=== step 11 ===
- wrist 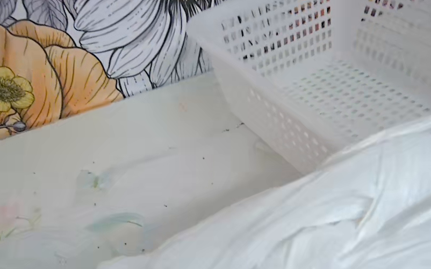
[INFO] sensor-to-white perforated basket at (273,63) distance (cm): 47.4
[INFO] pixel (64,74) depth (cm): 48.9
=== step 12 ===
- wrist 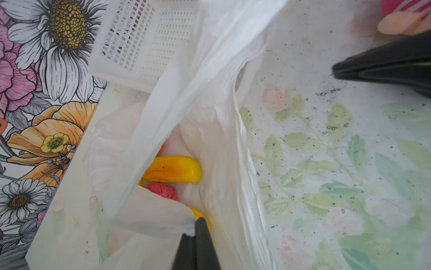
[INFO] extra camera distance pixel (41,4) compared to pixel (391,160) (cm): 5.0
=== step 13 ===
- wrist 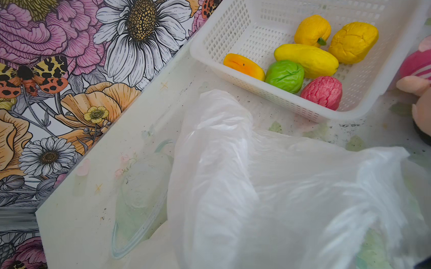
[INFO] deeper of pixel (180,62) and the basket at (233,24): pixel (180,62)
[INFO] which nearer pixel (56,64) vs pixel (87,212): pixel (56,64)
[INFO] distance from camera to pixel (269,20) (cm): 46.3
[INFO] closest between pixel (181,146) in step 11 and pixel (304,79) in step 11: pixel (181,146) in step 11
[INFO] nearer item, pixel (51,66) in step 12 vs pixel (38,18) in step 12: pixel (38,18) in step 12
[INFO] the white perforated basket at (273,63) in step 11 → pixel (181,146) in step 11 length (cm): 15.6
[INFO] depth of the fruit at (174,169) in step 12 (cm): 31.3
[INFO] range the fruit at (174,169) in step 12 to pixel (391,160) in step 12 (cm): 30.9
